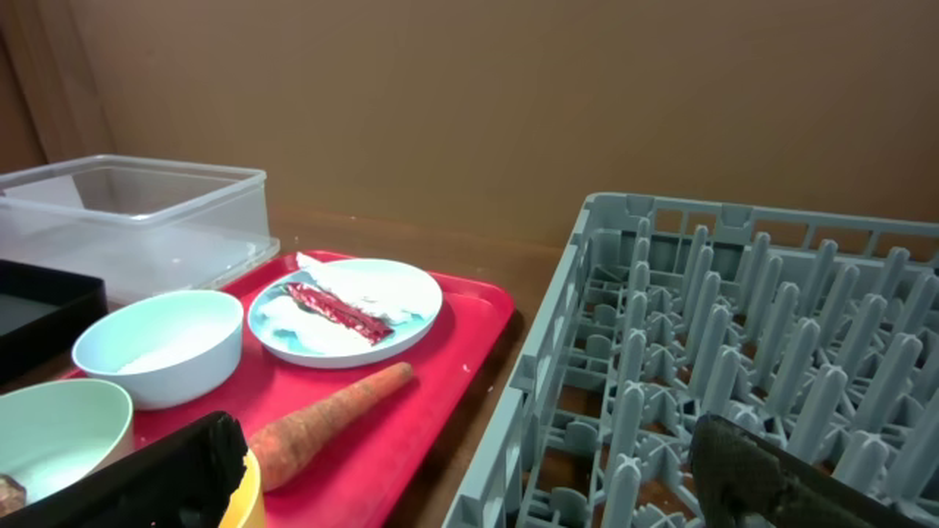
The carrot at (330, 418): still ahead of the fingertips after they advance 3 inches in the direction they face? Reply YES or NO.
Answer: YES
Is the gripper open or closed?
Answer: The gripper is open.
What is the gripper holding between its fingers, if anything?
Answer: Nothing
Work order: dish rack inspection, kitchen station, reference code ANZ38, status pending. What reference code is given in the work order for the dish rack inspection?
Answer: The reference code is ANZ38.
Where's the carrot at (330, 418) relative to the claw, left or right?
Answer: left
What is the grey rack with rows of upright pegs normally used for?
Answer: It is normally used to hold dishes upright while they are washed or dried.
